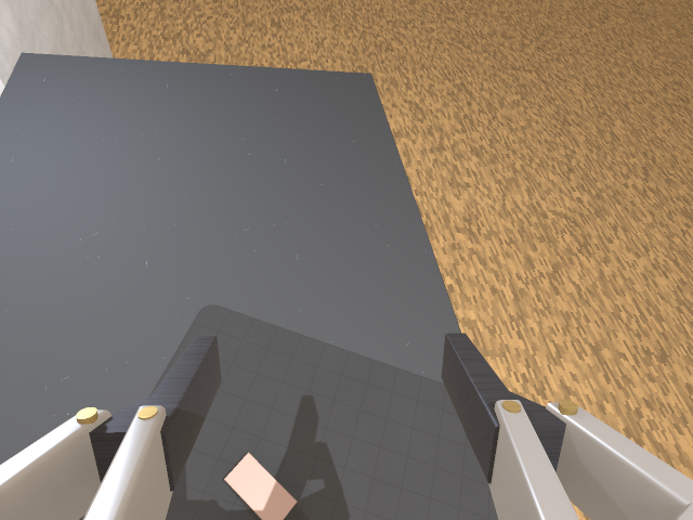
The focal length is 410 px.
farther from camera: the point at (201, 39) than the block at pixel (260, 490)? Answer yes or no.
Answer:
yes
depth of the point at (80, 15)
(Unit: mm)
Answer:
1308mm
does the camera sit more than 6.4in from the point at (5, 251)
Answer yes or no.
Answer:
yes
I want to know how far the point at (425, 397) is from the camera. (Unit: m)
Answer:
0.38m
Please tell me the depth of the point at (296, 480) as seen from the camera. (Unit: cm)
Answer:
33cm
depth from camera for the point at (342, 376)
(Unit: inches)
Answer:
15in
